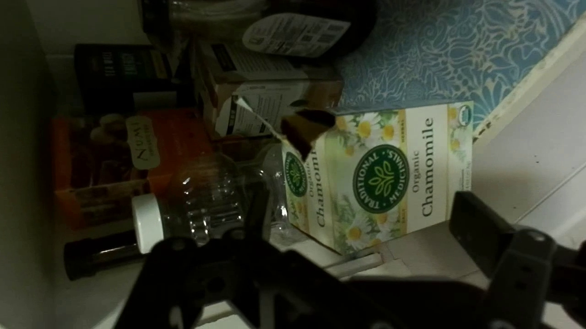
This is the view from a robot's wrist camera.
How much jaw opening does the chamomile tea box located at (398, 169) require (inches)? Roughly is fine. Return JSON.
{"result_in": 3}
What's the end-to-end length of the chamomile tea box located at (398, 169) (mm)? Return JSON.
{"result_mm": 127}
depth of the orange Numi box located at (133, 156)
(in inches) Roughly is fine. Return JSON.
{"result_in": 12}
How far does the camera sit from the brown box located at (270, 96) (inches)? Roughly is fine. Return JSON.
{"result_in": 12}
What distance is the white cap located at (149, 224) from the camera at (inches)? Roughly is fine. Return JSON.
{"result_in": 9}
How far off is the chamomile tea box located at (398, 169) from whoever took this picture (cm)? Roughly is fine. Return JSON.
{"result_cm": 20}
